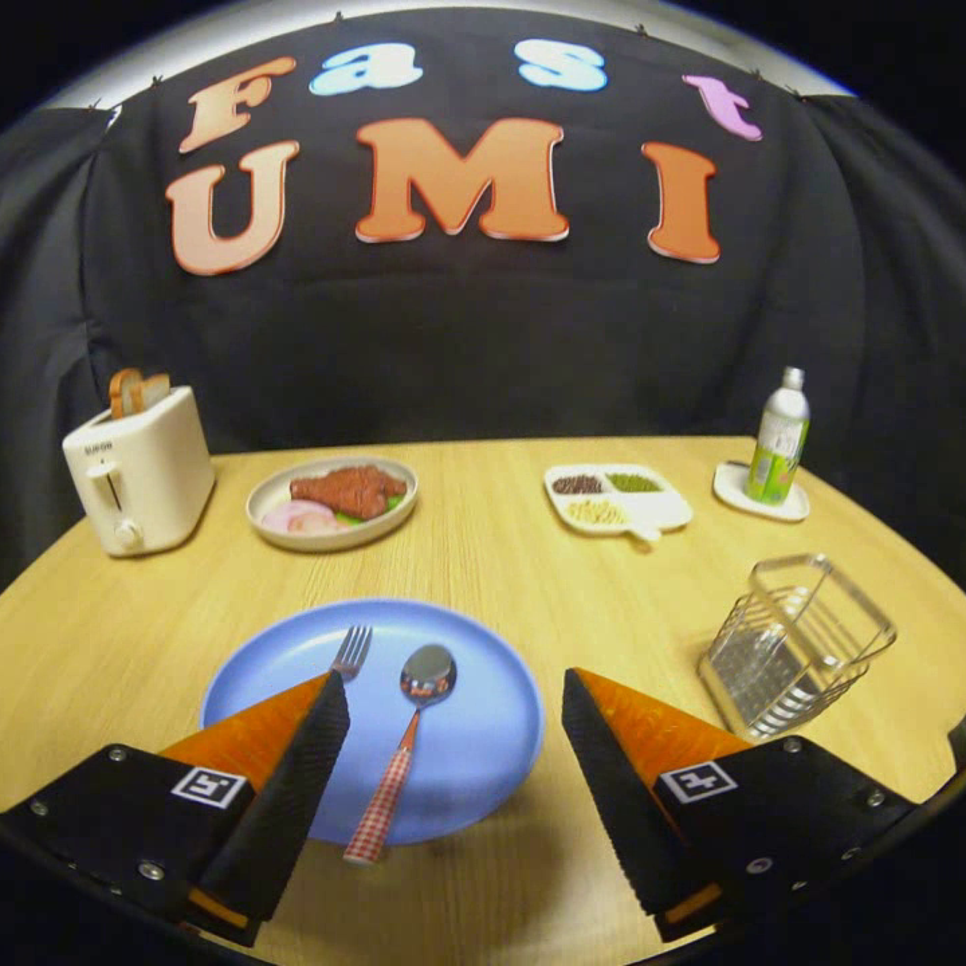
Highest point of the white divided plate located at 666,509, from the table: 1.8cm.
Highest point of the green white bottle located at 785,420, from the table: 17.2cm.
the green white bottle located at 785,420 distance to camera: 38.0cm.
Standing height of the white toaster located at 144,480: 15.7cm.
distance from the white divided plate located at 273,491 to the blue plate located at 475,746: 40.3cm.
